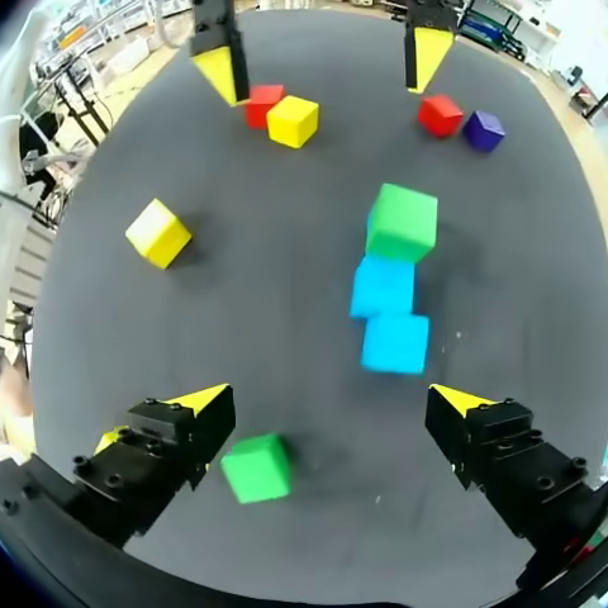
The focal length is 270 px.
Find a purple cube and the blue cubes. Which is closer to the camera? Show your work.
Purple cube: pixel (484, 128), depth ≈ 19.6 cm
Blue cubes: pixel (397, 343), depth ≈ 13.9 cm
Depths: 13.9 < 19.6
Answer: blue cubes
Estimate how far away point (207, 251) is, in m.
0.169
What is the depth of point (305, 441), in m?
0.149
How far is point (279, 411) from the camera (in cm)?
15.2
